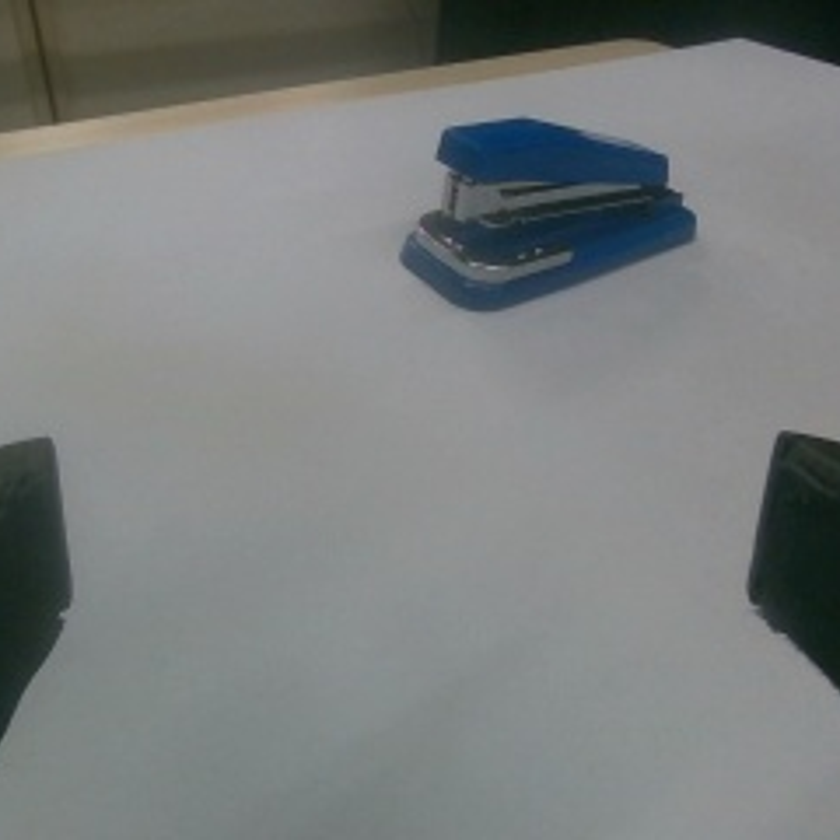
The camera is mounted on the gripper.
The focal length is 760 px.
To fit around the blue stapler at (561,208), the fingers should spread 67 millimeters.
